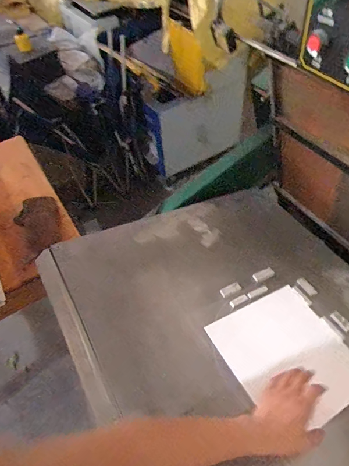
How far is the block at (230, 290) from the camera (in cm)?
78.1
